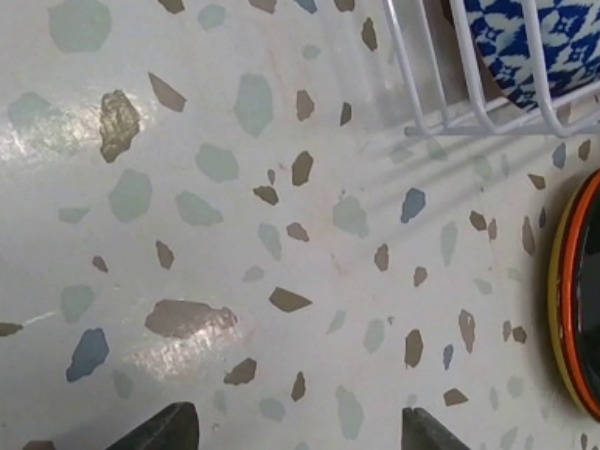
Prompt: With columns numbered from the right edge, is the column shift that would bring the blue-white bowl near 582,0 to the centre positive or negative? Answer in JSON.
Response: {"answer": "positive"}

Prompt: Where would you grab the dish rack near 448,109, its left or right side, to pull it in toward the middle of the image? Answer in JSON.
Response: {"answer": "left"}

